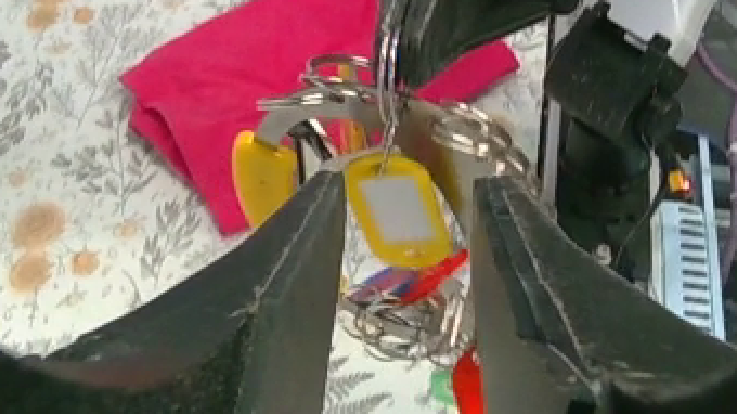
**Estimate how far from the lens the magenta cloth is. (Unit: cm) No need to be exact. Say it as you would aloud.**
Sixty-eight centimetres.

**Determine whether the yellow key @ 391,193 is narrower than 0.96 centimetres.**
No.

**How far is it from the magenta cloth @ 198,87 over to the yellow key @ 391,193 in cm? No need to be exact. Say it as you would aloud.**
Fifty-two centimetres.

